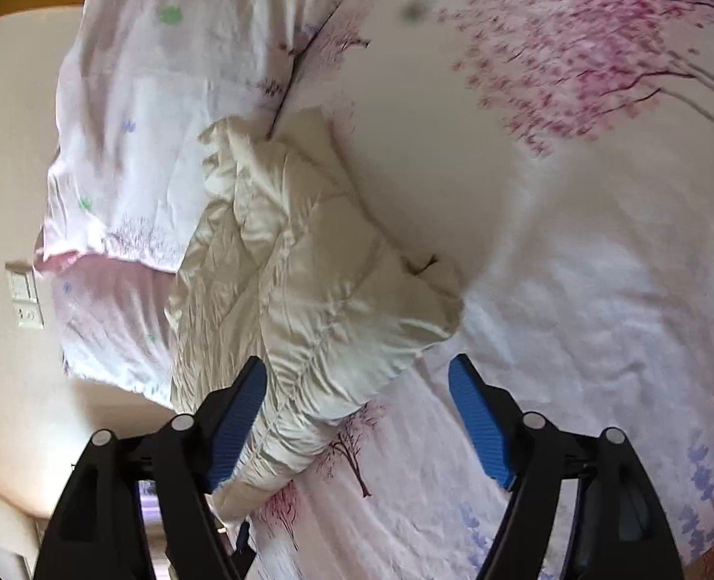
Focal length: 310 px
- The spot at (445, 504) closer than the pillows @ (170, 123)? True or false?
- true
